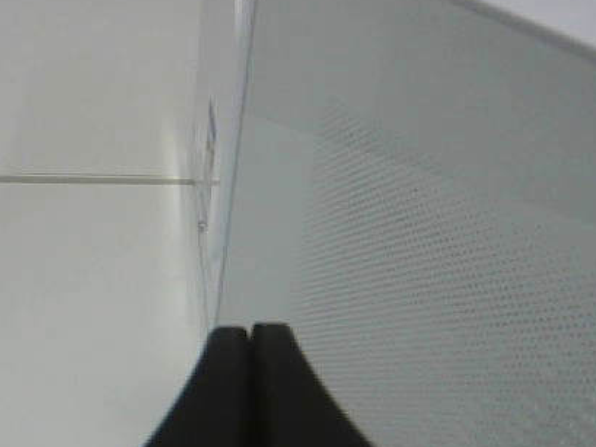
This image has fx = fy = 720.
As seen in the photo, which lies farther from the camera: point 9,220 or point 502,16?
Point 9,220
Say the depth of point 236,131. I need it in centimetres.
27.4 cm
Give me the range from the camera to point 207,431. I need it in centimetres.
8.6 cm
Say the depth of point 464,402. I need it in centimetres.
21.2 cm
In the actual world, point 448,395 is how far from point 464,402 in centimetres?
0.6 cm
